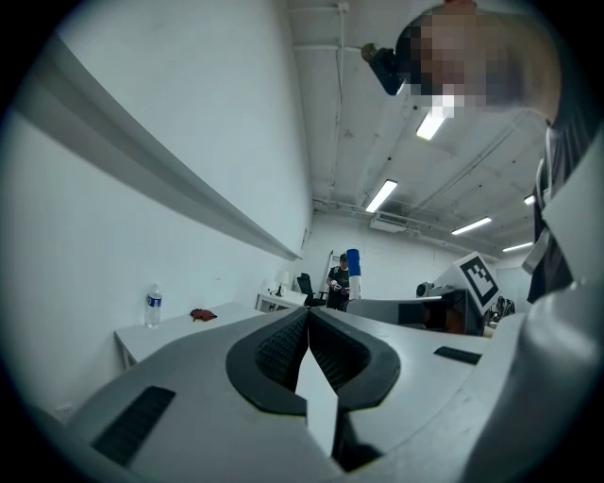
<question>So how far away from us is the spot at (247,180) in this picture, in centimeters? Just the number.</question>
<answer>74.8</answer>
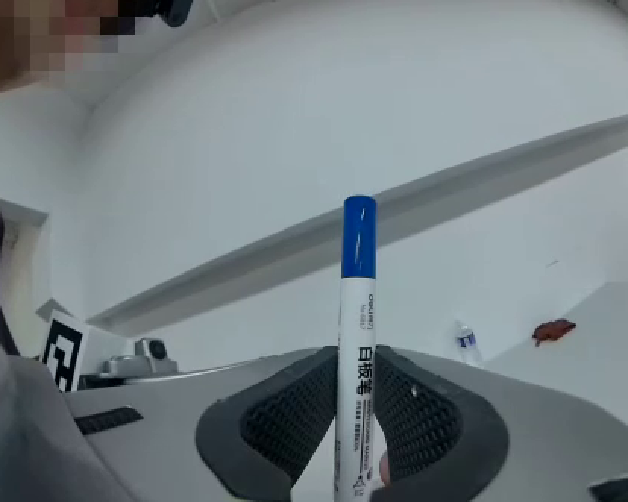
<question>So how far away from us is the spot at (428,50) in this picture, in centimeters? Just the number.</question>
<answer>64.8</answer>
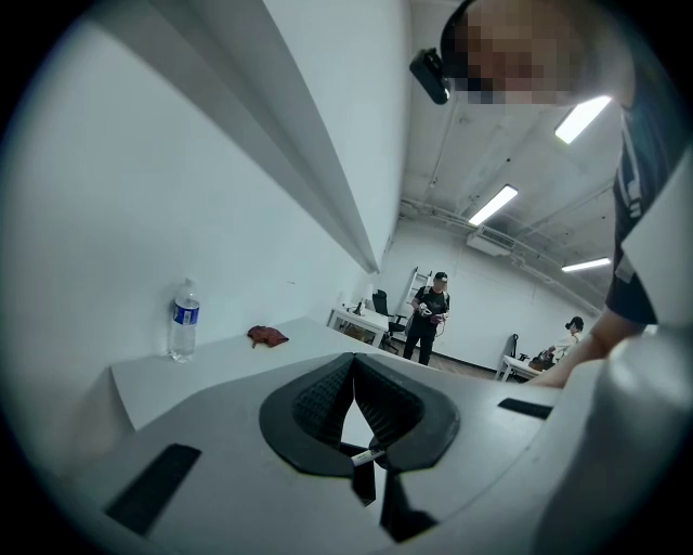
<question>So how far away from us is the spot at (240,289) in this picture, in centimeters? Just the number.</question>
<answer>46.7</answer>
